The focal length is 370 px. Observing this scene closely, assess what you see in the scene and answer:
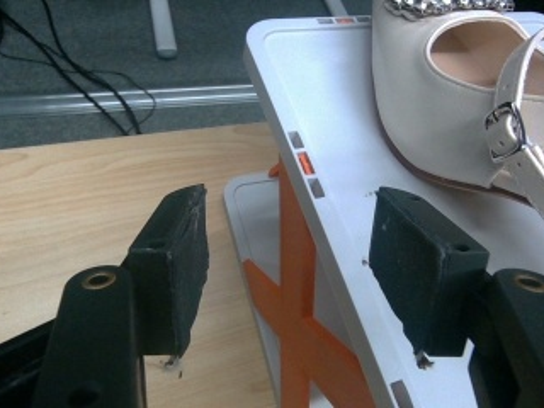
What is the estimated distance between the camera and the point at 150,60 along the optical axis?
4.216ft

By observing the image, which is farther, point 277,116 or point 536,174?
point 277,116

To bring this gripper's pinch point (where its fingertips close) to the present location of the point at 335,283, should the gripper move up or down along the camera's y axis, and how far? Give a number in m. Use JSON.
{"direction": "down", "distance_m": 0.023}

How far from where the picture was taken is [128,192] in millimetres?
330

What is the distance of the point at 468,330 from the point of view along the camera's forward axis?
0.08m

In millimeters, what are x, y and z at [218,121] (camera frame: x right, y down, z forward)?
(-177, -270, 1205)

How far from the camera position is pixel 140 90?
120.4cm

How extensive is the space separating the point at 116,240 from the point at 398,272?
0.890 feet

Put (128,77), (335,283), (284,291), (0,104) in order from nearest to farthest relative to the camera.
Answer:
(335,283) < (284,291) < (0,104) < (128,77)

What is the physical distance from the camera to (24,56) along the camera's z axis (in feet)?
3.91

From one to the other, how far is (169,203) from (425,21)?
5.96 inches

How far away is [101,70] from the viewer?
1221 mm

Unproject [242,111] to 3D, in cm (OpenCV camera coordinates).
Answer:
(-10.2, -31.3, 124.6)

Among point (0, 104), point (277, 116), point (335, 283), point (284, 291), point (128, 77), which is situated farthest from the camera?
point (128, 77)

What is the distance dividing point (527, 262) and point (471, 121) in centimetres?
7.2

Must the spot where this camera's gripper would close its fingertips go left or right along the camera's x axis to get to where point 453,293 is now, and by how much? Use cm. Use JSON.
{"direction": "right", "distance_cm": 3.1}

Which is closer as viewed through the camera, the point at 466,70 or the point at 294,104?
the point at 294,104

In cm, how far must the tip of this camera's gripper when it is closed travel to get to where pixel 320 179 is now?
5.2

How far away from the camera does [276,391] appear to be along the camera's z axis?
26.9 cm

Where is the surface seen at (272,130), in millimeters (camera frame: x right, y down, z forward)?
(0, -36, 180)

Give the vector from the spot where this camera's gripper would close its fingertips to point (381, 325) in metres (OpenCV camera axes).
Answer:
(0.034, 0.036, 0.020)

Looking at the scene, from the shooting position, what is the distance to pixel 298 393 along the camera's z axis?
219 millimetres

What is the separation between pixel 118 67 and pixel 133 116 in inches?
9.08

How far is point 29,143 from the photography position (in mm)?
1035

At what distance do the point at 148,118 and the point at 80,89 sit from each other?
0.806 ft

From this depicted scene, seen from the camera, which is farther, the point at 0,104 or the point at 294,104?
the point at 0,104

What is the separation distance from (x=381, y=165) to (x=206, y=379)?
0.20m
